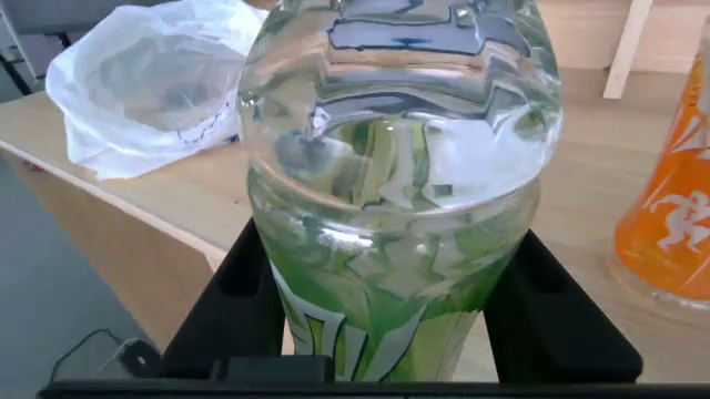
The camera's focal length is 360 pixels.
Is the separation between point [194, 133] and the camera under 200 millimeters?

no

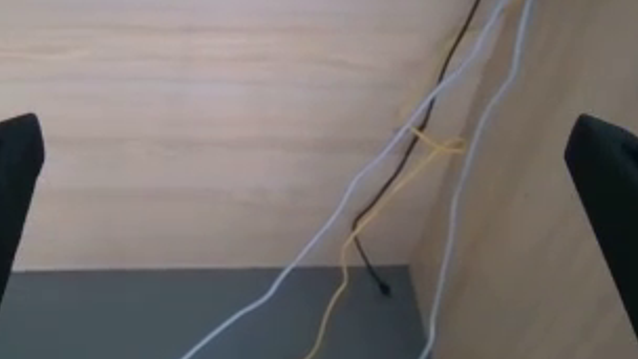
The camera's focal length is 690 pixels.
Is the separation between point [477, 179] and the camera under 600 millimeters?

no

